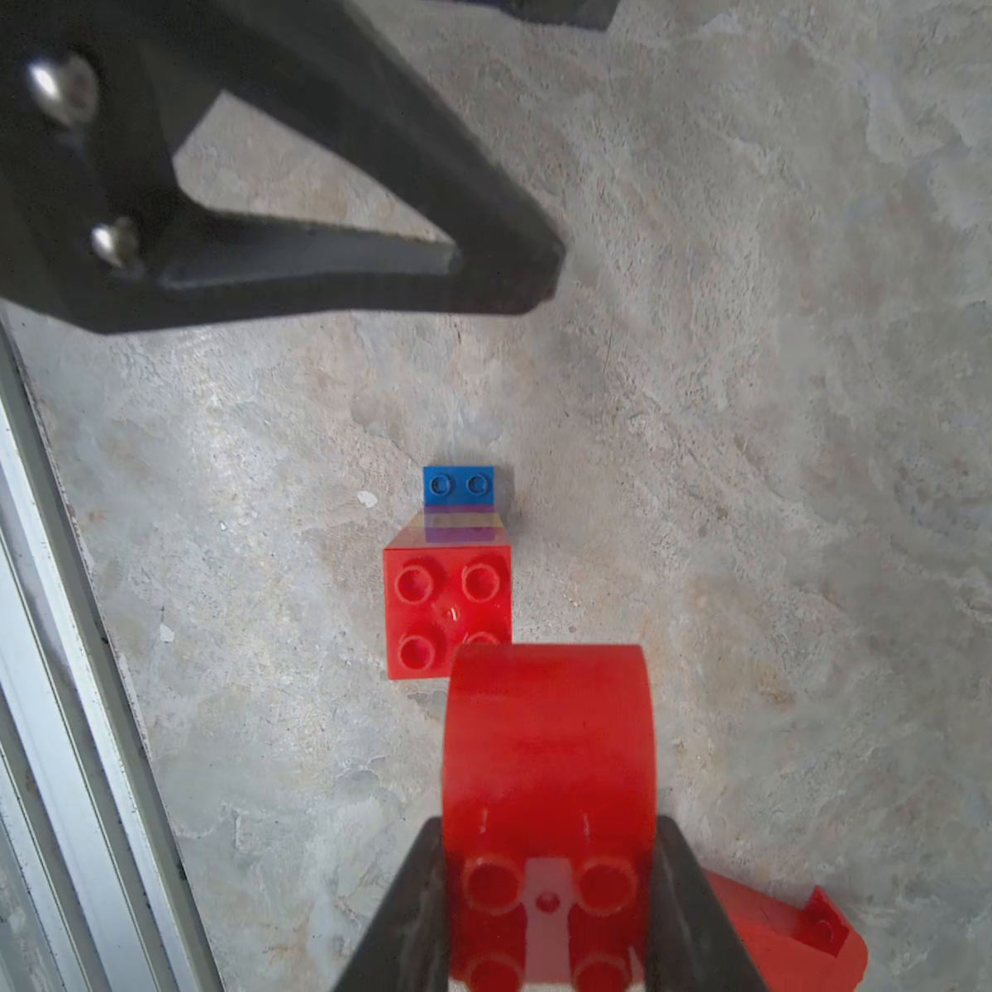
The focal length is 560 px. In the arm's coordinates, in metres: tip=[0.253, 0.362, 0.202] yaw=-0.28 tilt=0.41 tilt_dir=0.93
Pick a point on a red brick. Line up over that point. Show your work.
Red brick: at (548, 748)
Going straight down, the gripper lands at: (549, 842)
Error right in the picture ~ -0.001 m
Error up in the picture ~ 0.019 m
Picture right, in the arm's axes = (cos(yaw), sin(yaw)) = (cos(-0.28), sin(-0.28)) = (0.961, -0.276)
Picture up, in the arm's axes = (-sin(yaw), cos(yaw)) = (0.276, 0.961)
Move = error right * picture right + error up * picture up = -0.001 * (0.961, -0.276) + 0.019 * (0.276, 0.961) = (0.004, 0.019) m
Goal = tip + move = (0.253, 0.362) + (0.004, 0.019) = (0.257, 0.381) m
Distance to move = sqrt(0.004**2 + 0.019**2) = 0.019 m
Lined up before the move (within 0.02 m)? 0.019 < 0.02, so yes
